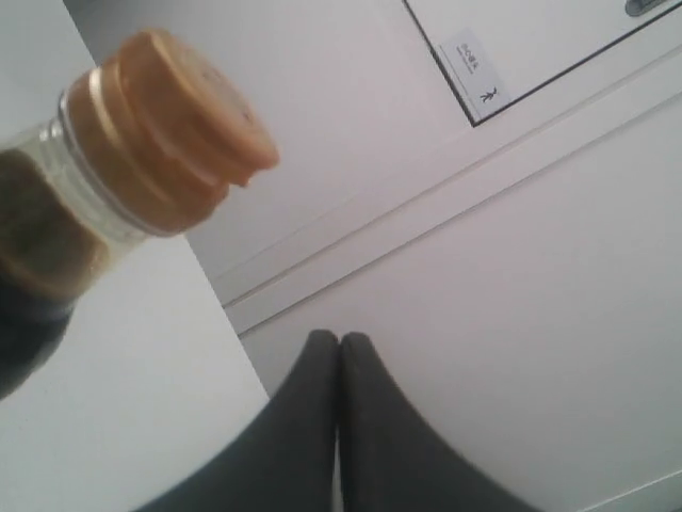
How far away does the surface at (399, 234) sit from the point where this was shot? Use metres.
0.968 meters.
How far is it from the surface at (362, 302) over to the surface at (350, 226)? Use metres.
0.145 meters.
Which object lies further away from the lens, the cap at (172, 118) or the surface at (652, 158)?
The surface at (652, 158).
